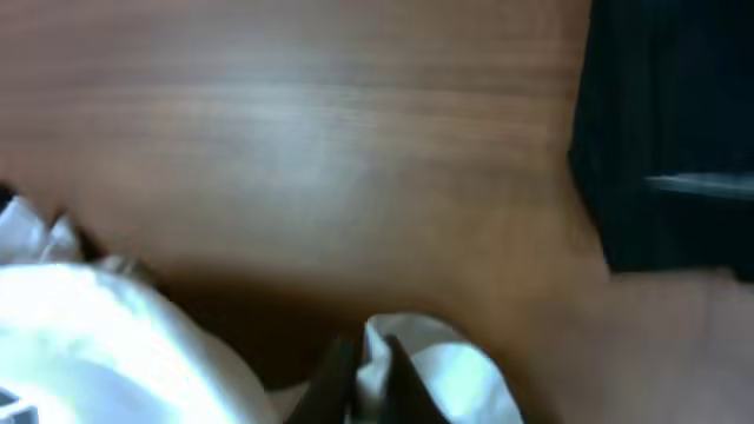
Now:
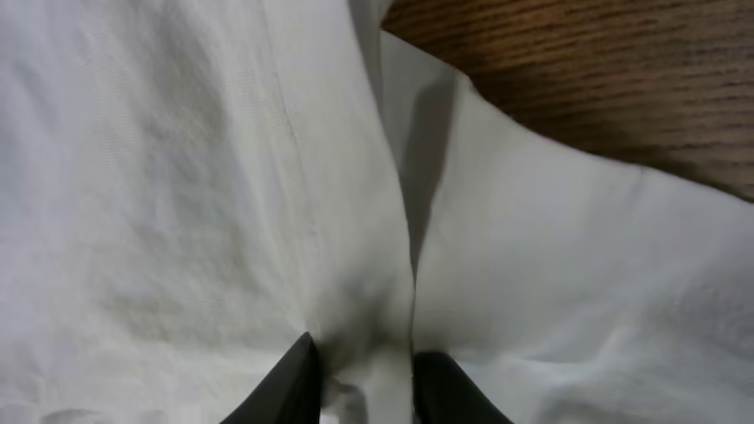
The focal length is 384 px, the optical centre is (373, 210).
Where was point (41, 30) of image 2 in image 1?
[330, 190]
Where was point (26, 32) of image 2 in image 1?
[322, 187]
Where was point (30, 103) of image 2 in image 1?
[304, 211]
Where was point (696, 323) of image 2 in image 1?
out of view
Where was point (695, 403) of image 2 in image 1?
out of view
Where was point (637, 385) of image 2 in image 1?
out of view
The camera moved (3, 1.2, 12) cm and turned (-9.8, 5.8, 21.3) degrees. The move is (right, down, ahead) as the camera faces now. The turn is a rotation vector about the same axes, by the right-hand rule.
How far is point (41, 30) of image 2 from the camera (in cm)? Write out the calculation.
Match in image 1: (330, 190)
Lens distortion: small
With the camera's turn undone = (330, 190) rotated by (9.8, -5.8, -21.3) degrees = (273, 149)
Disparity in x = 273 - 41 = 232 px
Pixels from centre = 273 - 373 = -100 px
Depth = (focal length · move right - pixels from centre · move ahead) / disparity = (384 · 3 - (-100) · 12) / 232 = (1152 - (-1200)) / 232 = 2352 / 232 = 10.1 cm
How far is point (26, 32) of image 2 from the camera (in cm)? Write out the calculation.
Match in image 1: (322, 187)
Lens distortion: small
With the camera's turn undone = (322, 187) rotated by (9.8, -5.8, -21.3) degrees = (264, 149)
Disparity in x = 264 - 26 = 238 px
Pixels from centre = 264 - 373 = -109 px
Depth = (focal length · move right - pixels from centre · move ahead) / disparity = (384 · 3 - (-109) · 12) / 238 = (1152 - (-1308)) / 238 = 2460 / 238 = 10.3 cm
